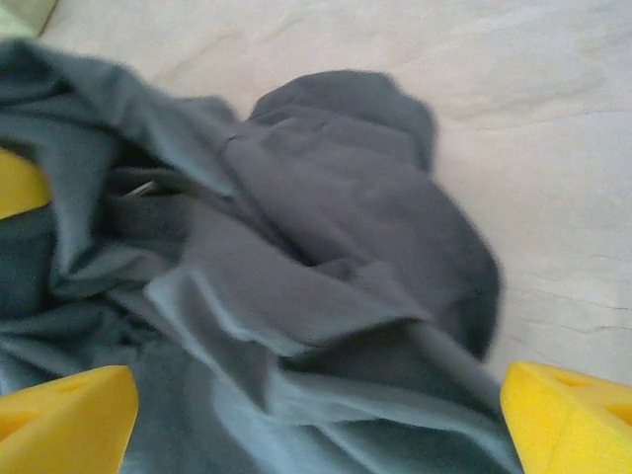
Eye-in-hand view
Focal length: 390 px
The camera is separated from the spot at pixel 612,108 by 0.228 metres.
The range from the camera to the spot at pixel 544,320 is 0.206 metres.
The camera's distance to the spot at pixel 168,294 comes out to 0.151 metres.
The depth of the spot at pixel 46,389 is 0.078 metres.
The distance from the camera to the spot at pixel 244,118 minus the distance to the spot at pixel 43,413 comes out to 0.227 metres.
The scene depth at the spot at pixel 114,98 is 0.178 metres.
